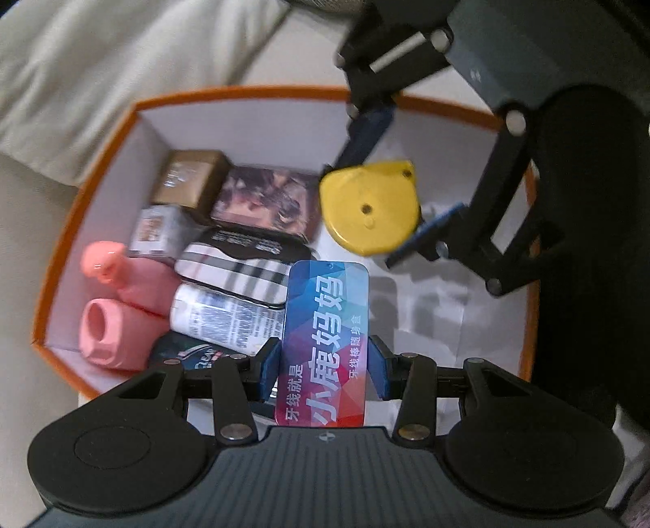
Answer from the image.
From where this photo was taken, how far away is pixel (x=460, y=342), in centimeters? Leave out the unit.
19.7
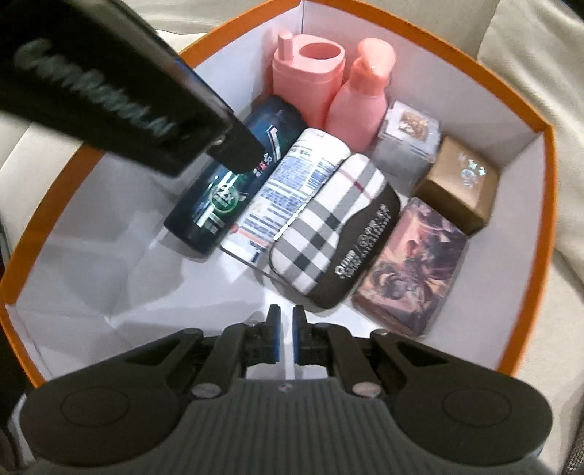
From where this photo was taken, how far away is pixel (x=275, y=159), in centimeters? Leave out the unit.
18.1
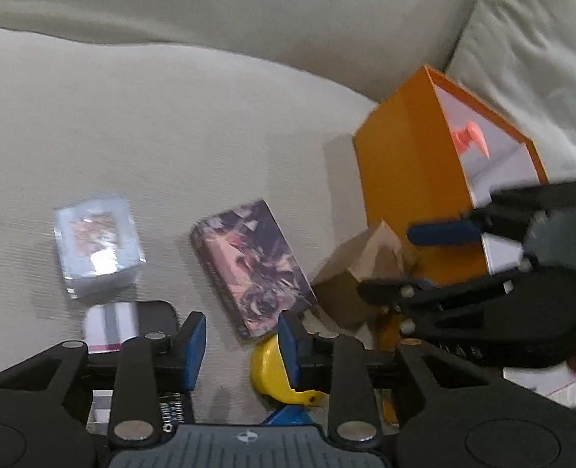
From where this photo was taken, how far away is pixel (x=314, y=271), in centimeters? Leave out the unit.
29.3
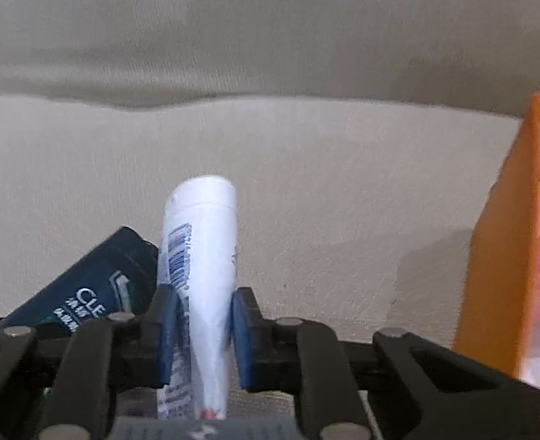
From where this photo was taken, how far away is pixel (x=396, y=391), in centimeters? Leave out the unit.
7.7
